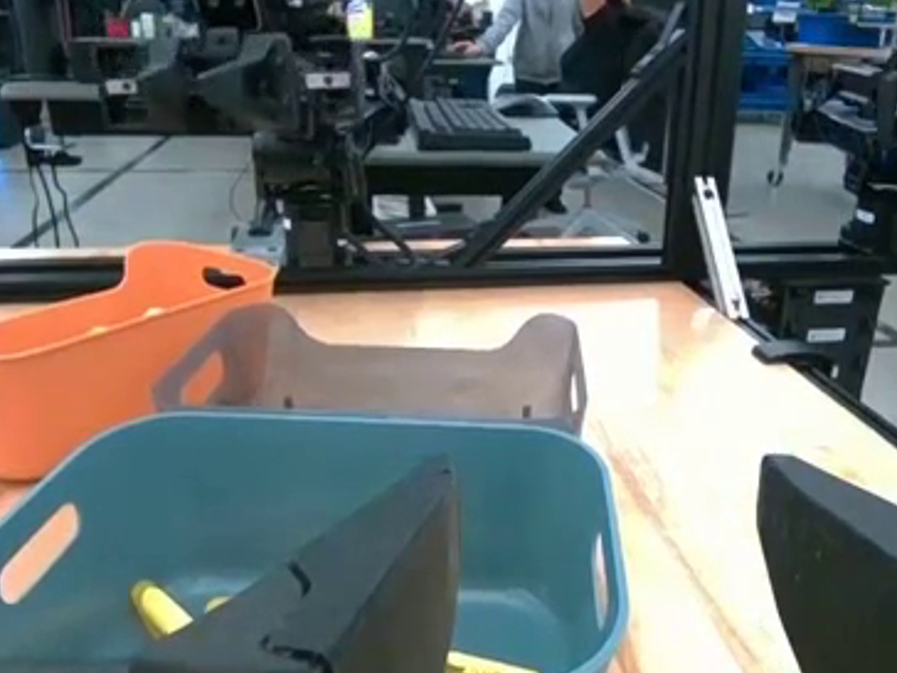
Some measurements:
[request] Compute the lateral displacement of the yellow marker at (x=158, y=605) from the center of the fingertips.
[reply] 159 mm left
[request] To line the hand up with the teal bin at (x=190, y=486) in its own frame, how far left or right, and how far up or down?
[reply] 154 mm left; 115 mm down
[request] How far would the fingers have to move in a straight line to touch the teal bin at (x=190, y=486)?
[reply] approx. 277 mm
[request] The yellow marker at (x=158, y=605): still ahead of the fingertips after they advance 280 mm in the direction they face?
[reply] no
